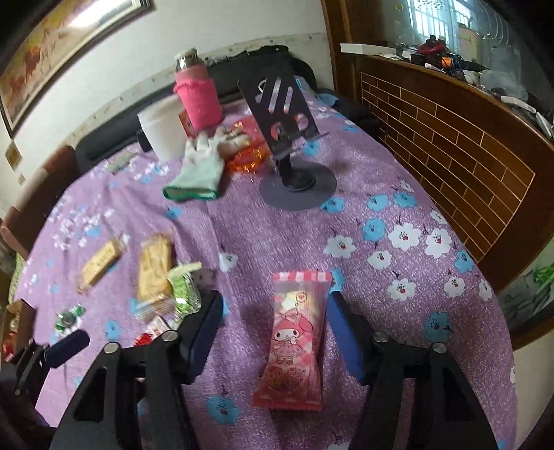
In camera coordinates, the spot at pixel 369,83 has a depth of 77cm.
In the comparison between the spot at pixel 159,242 and the spot at pixel 455,234, the closer to the camera is the spot at pixel 455,234.
The range from the camera to the spot at pixel 190,88 is 31cm.
As the crow flies, the spot at pixel 375,210 to the spot at pixel 159,242 is 21cm.
In camera coordinates, the spot at pixel 325,81 has a depth of 122cm.
